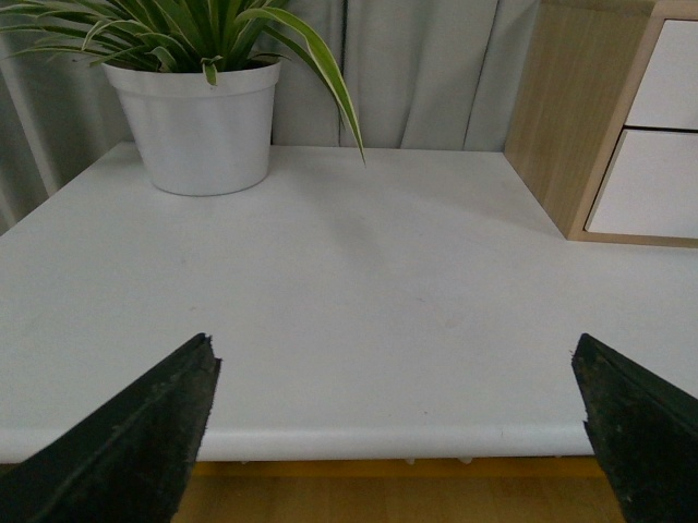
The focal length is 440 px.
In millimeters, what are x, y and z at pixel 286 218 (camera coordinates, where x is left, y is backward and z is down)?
(66, -459, -52)

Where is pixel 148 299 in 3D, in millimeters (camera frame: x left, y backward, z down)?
(156, -340, 25)

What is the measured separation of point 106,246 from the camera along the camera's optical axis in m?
0.401

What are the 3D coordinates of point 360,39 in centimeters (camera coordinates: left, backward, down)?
(-1.5, -55.0, -29.0)

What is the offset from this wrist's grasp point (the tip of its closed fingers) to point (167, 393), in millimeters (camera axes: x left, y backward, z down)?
(43, 25, 4)

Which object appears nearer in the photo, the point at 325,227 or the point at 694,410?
the point at 694,410

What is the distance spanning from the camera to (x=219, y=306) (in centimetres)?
33.5

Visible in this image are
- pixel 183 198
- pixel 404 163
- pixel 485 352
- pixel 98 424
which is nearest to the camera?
pixel 98 424

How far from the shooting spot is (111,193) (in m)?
0.491

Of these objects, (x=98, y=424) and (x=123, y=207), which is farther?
(x=123, y=207)

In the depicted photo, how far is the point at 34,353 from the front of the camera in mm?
286

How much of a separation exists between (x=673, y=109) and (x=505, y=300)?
21.4 cm

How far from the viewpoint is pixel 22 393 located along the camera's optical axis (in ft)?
0.852

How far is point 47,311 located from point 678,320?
0.492 m

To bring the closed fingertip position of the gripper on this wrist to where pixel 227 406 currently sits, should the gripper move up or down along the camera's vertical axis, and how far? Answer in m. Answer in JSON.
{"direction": "down", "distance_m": 0.064}

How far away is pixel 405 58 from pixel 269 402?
0.487 meters

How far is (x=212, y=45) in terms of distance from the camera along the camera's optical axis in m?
0.403

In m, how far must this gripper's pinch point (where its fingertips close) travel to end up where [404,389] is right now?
0.184

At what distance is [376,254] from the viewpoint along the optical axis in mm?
409

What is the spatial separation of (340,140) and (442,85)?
15.8 centimetres

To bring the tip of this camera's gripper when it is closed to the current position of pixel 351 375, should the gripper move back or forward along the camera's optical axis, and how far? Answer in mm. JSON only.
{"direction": "forward", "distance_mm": 180}

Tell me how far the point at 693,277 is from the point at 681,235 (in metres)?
0.054

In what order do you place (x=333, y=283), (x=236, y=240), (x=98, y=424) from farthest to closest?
(x=236, y=240), (x=333, y=283), (x=98, y=424)

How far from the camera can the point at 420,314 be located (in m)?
0.337

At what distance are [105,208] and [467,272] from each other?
379 millimetres

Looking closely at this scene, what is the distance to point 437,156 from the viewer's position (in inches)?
24.89

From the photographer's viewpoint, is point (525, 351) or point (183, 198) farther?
point (183, 198)
